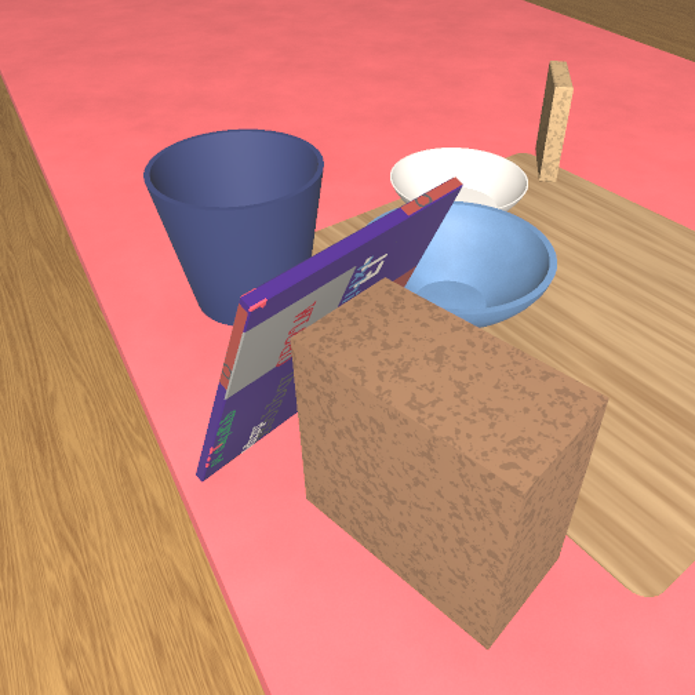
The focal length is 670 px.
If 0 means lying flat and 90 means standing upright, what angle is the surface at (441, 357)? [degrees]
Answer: roughly 0 deg
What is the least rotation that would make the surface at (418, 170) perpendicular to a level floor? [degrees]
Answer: roughly 38 deg
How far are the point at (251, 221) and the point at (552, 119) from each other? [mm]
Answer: roughly 261 mm
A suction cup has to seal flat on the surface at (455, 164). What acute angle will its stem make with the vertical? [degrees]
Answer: roughly 52 deg
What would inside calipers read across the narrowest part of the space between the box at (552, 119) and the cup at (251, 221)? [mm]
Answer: roughly 196 mm
